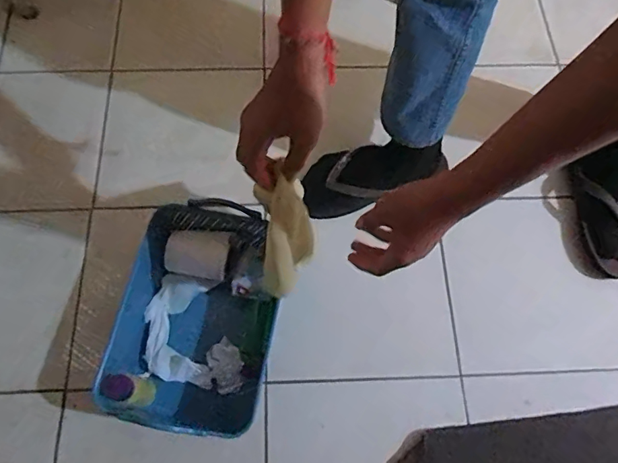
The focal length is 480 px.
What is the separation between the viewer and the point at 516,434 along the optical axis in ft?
2.314

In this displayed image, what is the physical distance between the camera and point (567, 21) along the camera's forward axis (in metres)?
1.211

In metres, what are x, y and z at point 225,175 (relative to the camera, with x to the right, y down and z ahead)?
(-0.151, -0.102, 0.870)

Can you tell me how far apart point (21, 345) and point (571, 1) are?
55.99 inches

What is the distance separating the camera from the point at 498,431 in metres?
0.707

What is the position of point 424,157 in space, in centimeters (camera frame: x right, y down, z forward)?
(19.5, -12.5, 80.8)

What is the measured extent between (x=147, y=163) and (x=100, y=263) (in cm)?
19.2

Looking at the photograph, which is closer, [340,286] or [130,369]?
[130,369]

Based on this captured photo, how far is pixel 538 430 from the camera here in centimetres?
70.8

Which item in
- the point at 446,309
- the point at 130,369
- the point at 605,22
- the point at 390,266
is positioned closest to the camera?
the point at 390,266

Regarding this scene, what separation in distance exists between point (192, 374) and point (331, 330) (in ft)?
0.728

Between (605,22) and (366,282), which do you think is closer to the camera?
(366,282)

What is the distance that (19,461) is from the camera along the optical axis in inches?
27.97

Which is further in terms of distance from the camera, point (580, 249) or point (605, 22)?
point (605, 22)

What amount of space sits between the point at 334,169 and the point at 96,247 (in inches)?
16.47

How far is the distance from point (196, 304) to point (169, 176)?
0.235m

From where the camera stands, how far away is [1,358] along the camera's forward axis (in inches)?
29.81

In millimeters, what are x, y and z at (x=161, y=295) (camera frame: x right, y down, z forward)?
(-226, 99, 738)

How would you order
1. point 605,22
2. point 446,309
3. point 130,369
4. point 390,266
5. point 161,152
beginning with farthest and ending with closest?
point 605,22
point 161,152
point 446,309
point 130,369
point 390,266

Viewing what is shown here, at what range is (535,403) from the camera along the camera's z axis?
730 millimetres

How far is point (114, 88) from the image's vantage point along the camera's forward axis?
3.005ft

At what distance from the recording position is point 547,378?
752 mm

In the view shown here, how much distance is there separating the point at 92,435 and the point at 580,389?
734 mm
